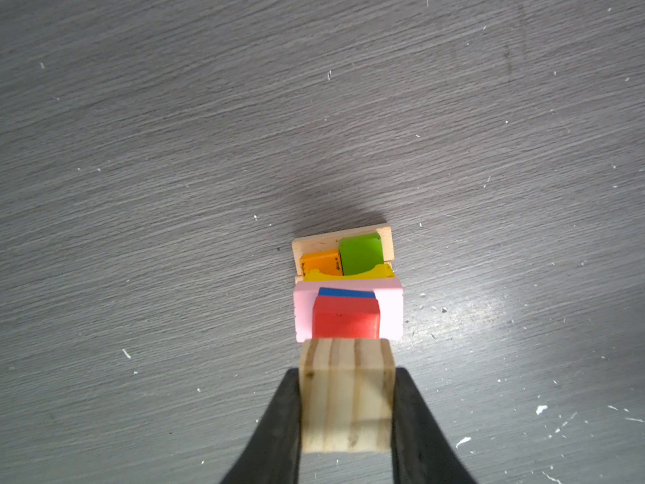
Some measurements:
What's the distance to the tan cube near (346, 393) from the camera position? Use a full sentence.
The distance between the lens and the tan cube near (346, 393) is 80 mm.

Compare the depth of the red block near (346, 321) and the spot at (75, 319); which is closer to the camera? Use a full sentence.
Between the red block near (346, 321) and the spot at (75, 319), the one more in the foreground is the red block near (346, 321).

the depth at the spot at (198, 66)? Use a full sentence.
From the lens, the spot at (198, 66) is about 197 mm away.

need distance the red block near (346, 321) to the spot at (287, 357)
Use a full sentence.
The direct distance between the red block near (346, 321) and the spot at (287, 357) works out to 144 mm.

